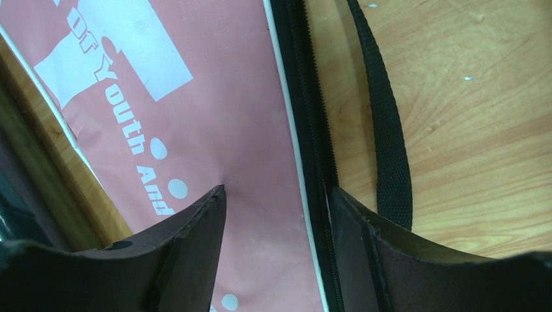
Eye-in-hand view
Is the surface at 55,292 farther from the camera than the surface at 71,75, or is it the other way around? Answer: The surface at 71,75.
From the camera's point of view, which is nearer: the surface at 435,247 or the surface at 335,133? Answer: The surface at 435,247.
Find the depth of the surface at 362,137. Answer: 14.7 cm.
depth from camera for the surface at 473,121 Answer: 13.1 cm.
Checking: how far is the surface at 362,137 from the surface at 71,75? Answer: 16.3 cm.
